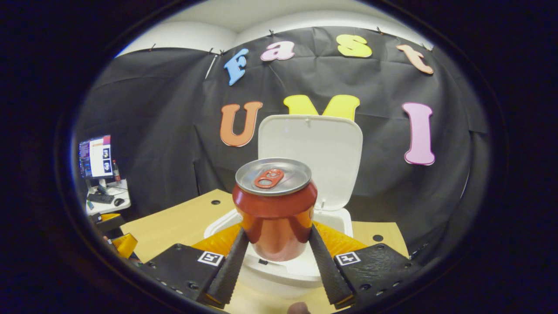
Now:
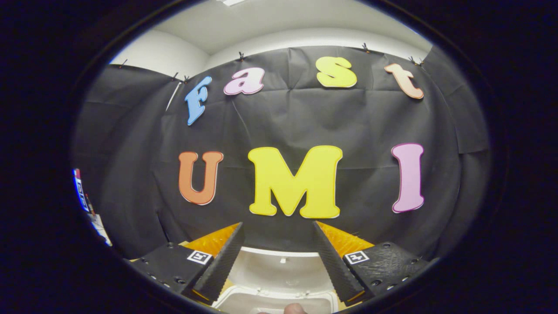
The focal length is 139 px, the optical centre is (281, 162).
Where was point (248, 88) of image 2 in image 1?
[281, 56]
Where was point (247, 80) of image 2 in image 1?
[280, 50]
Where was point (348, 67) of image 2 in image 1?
[364, 43]
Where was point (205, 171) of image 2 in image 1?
[245, 117]
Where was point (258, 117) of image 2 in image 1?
[292, 75]
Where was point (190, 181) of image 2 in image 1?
[231, 127]
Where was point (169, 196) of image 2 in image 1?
[209, 144]
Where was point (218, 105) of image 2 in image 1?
[256, 68]
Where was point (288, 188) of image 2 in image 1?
hidden
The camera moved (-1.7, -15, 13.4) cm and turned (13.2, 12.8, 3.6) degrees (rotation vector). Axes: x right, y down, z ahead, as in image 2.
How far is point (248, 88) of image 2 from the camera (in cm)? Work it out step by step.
Same point in image 1: (281, 56)
Lens distortion: too large to triangulate
Depth by eye ≈ 59.5 cm
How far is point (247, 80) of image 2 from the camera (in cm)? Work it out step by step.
Same point in image 1: (280, 50)
Lens distortion: too large to triangulate
Depth by eye ≈ 60.4 cm
